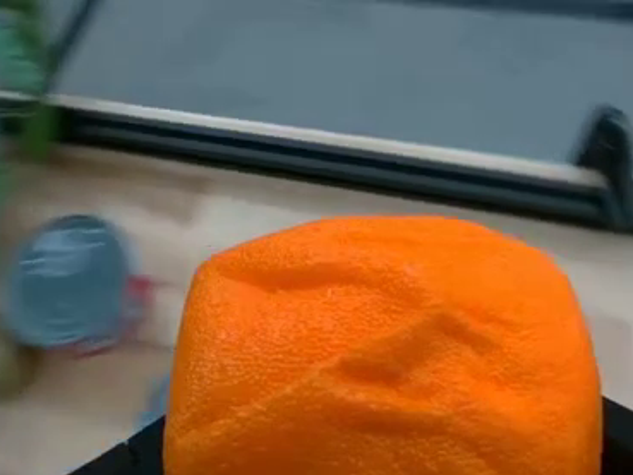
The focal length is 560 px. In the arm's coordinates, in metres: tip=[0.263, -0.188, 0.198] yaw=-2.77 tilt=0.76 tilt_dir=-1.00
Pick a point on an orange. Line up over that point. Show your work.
Orange: at (383, 420)
Where the gripper would land: (399, 399)
Error right in the image ≈ 0.002 m
Error up in the image ≈ -0.011 m
Image right, in the arm's axes = (cos(yaw), sin(yaw)) = (cos(-2.77), sin(-2.77)) = (-0.932, -0.363)
Image up, in the arm's axes = (-sin(yaw), cos(yaw)) = (0.363, -0.932)
Move = error right × image right + error up × image up = 0.002 × (-0.932, -0.363) + (-0.011) × (0.363, -0.932) = (-0.006, 0.010) m
Goal = tip + move = (0.263, -0.188) + (-0.006, 0.010) = (0.257, -0.178) m
Distance to move = √((-0.006)² + 0.010²) = 0.012 m
Already lined up (within 0.02 m)? 0.012 < 0.02, so yes
